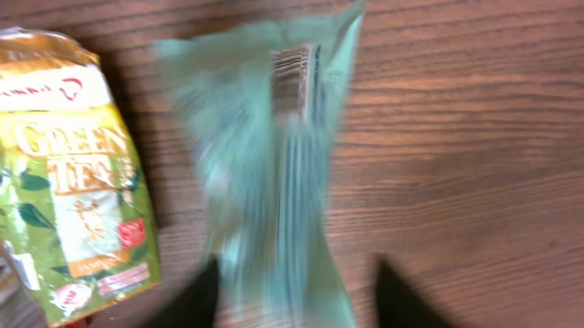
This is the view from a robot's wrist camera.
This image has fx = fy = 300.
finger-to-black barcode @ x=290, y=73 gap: 4.3 inches
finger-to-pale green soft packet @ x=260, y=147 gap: 3.8 inches
